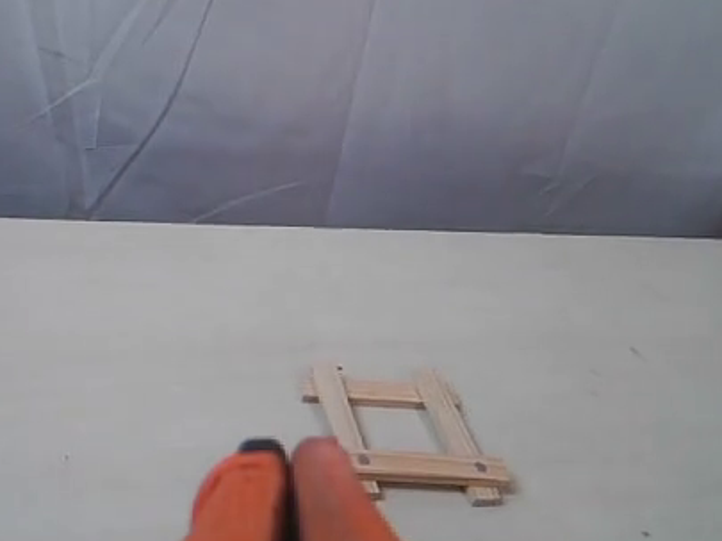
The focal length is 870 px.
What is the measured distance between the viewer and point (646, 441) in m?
0.64

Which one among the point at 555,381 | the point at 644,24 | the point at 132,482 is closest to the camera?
the point at 132,482

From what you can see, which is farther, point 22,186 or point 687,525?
point 22,186

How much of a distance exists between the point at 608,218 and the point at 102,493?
706 millimetres

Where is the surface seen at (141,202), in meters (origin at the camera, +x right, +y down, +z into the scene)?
(-0.220, -0.068, 0.864)

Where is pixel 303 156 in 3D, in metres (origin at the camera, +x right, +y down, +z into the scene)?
(-0.057, -0.114, 0.873)

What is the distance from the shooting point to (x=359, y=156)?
890mm

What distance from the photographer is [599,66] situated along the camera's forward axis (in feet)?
2.90

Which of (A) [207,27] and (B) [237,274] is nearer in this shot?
(B) [237,274]

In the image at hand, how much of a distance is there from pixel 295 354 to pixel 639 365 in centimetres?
28.3

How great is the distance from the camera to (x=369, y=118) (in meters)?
0.87

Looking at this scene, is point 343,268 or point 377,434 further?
point 343,268

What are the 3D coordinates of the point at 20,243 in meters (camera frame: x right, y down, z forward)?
(-0.261, -0.021, 0.655)

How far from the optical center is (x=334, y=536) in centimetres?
8.9

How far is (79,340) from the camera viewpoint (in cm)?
57.9

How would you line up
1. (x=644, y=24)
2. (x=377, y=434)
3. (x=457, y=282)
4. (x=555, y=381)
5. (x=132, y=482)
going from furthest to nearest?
(x=644, y=24), (x=457, y=282), (x=555, y=381), (x=377, y=434), (x=132, y=482)

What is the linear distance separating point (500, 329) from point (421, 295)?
0.07 metres

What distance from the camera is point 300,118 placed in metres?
0.85

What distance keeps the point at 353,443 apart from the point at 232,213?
1.314ft

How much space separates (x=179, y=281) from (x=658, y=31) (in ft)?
1.73

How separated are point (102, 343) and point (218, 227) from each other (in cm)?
19.2

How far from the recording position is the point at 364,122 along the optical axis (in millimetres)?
867

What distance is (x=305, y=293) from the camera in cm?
69.3
